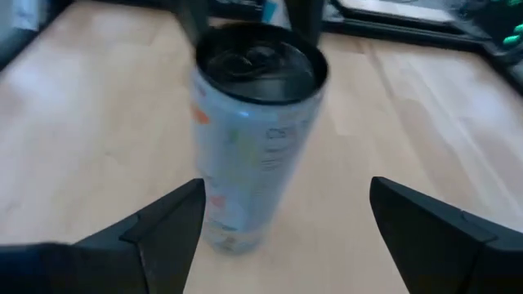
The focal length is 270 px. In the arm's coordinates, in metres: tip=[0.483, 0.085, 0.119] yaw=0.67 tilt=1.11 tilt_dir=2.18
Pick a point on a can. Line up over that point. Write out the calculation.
Can: at (253, 139)
Going straight down, the gripper lands at: (254, 278)
Offset right in the image ~ -0.014 m
Offset up in the image ~ 0.019 m
Image right, in the arm's axes = (cos(yaw), sin(yaw)) = (cos(0.67), sin(0.67)) = (0.784, 0.621)
Image up, in the arm's axes = (-sin(yaw), cos(yaw)) = (-0.621, 0.784)
Move = offset right * image right + offset up * image up = -0.014 * (0.784, 0.621) + 0.019 * (-0.621, 0.784) = (-0.023, 0.006) m
New position = tip + move = (0.483, 0.085) + (-0.023, 0.006) = (0.460, 0.091) m
Distance to move = sqrt((-0.023)**2 + 0.006**2) = 0.024 m
Already lined up (within 0.02 m)? 0.024 >= 0.02, so no
